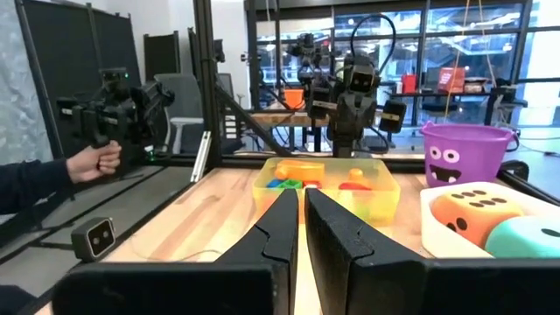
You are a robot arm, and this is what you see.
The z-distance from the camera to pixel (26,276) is 1665 mm.
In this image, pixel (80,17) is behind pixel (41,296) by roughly 2340 mm.
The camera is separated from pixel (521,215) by 348 mm.
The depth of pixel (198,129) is 2148 mm.
